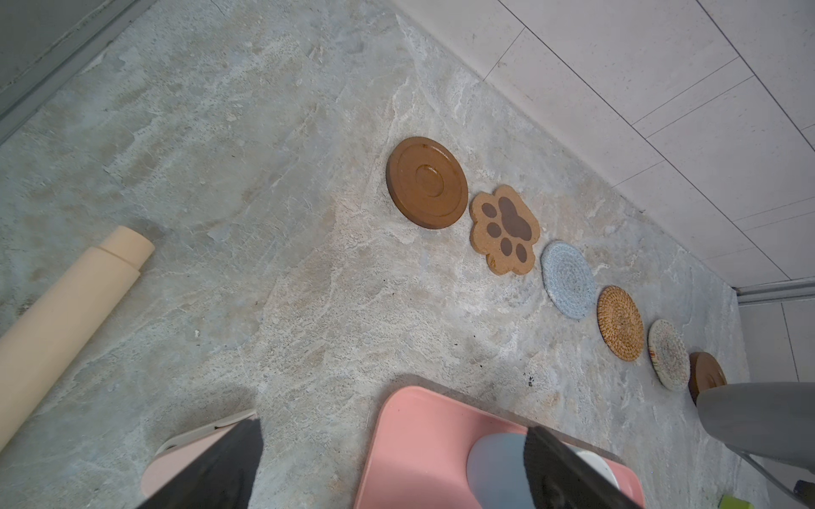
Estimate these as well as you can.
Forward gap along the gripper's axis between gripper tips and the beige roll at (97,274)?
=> 10.0 cm
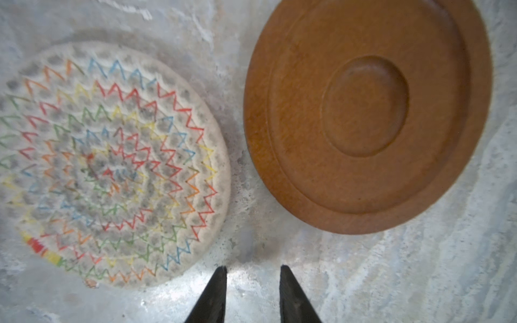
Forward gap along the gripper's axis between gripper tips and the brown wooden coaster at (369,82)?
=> 3.1 cm
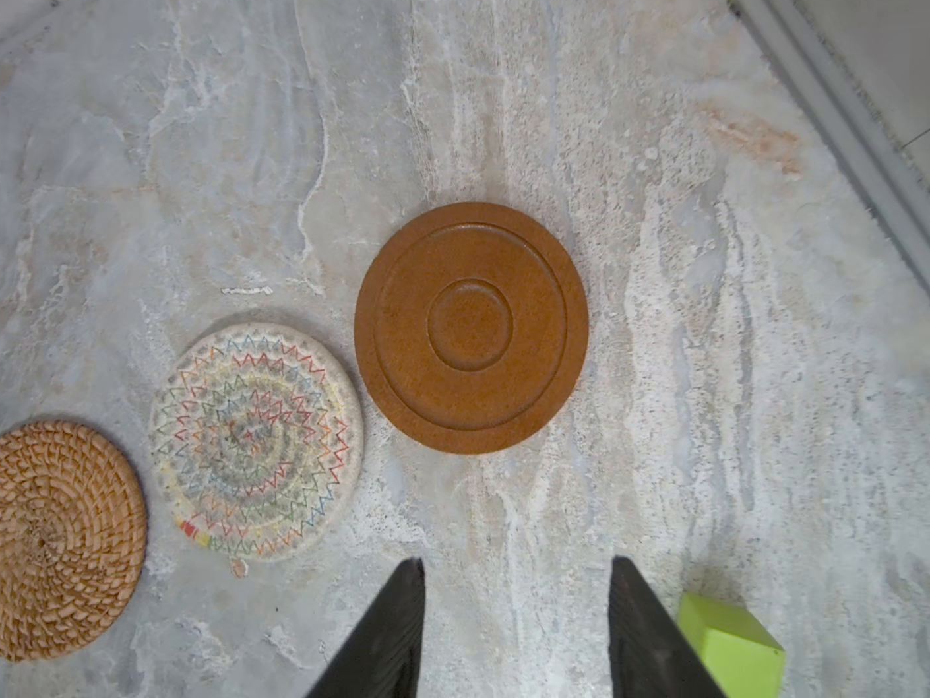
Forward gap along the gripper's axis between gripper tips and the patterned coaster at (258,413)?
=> 11.1 cm
